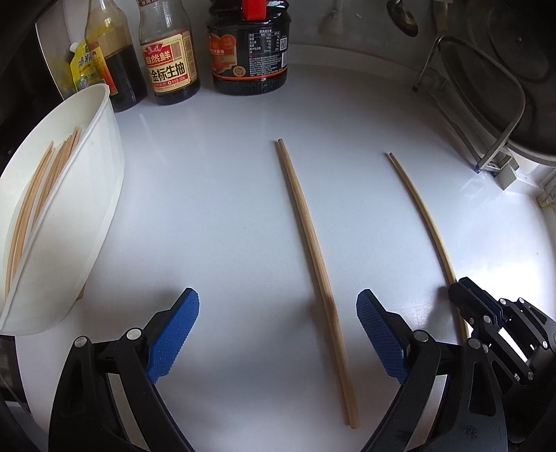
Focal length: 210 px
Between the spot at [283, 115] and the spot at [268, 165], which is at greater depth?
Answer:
the spot at [283, 115]
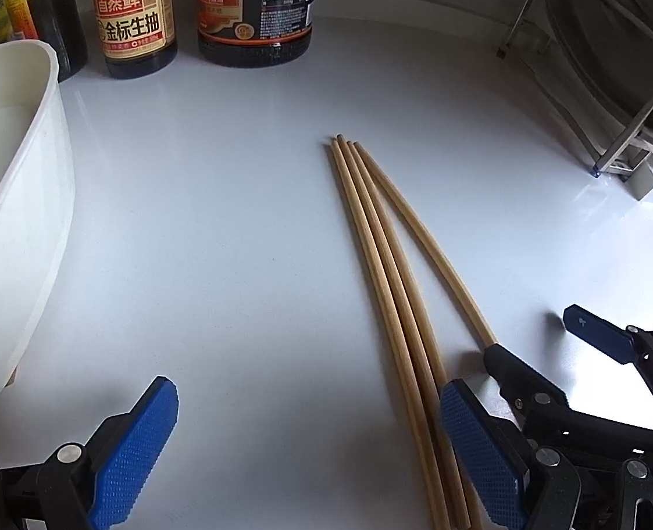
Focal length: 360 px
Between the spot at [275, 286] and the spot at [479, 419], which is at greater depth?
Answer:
the spot at [275, 286]
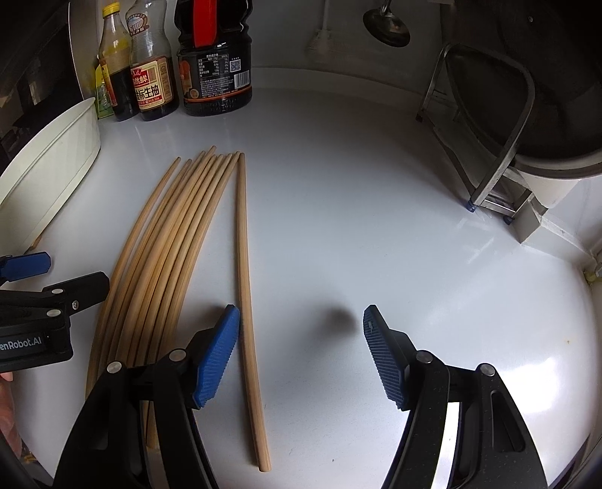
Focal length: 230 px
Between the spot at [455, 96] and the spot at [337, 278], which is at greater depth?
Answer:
the spot at [455, 96]
